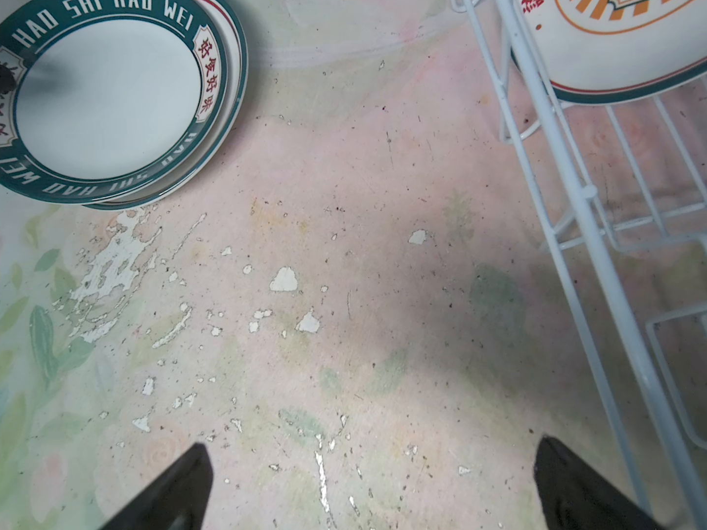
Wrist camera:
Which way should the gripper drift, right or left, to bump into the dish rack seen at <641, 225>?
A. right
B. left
A
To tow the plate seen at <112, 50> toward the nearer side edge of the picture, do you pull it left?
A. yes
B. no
A
